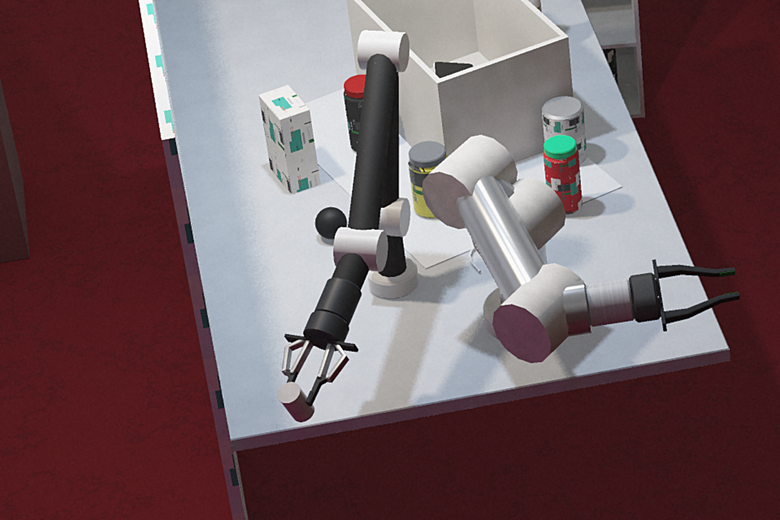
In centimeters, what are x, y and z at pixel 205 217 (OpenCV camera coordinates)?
(-33.0, -7.6, 495.7)

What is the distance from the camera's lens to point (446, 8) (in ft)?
17.106

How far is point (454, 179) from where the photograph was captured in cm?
444.0

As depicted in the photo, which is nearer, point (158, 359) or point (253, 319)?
point (253, 319)

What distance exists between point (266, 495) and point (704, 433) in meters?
0.909

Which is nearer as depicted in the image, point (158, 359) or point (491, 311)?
point (491, 311)

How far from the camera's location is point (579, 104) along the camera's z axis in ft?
16.131

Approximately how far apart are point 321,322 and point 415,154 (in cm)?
62.3

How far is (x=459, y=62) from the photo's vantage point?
515.5 centimetres

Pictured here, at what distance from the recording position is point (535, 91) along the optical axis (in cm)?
492.4

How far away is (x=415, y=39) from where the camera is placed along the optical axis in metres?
5.218

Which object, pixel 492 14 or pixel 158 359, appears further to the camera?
pixel 158 359

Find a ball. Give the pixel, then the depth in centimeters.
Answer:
(330, 222), 482.2 centimeters

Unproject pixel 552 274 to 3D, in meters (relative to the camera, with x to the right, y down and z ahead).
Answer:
(0.252, 0.022, 4.282)

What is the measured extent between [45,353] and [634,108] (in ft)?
5.116

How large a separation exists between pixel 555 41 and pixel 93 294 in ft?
5.847

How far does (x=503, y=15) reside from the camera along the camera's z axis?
5116 millimetres

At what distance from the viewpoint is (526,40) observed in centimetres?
505.2

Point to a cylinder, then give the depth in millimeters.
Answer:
[295,402], 4228 millimeters
